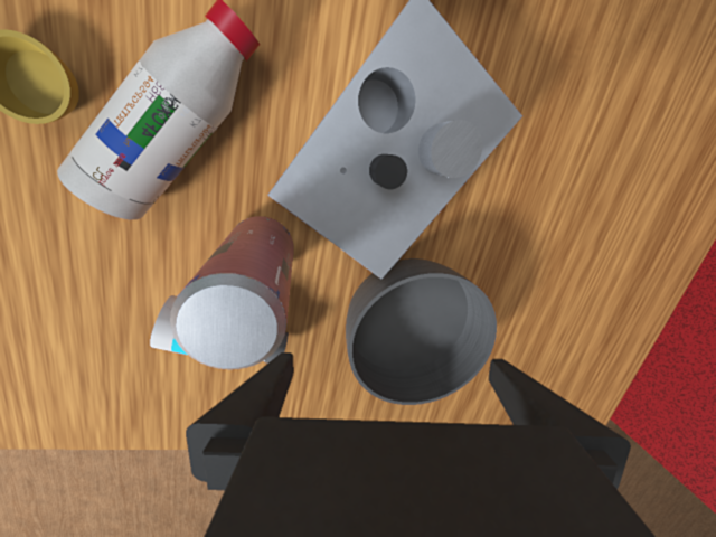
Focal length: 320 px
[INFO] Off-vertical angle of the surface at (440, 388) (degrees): 2
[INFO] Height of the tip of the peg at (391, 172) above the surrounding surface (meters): 0.020
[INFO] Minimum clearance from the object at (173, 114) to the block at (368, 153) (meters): 0.050
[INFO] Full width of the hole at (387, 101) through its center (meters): 0.038
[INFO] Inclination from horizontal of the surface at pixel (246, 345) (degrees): 0
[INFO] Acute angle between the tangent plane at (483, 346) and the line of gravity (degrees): 3
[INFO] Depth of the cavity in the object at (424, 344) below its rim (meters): 0.042
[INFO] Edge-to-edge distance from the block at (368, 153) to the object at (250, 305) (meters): 0.020
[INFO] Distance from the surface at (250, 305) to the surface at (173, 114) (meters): 0.129
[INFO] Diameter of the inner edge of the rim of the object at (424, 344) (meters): 0.127
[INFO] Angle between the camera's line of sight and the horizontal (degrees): 67
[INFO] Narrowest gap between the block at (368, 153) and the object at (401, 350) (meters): 0.006
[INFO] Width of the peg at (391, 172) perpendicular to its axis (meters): 0.021
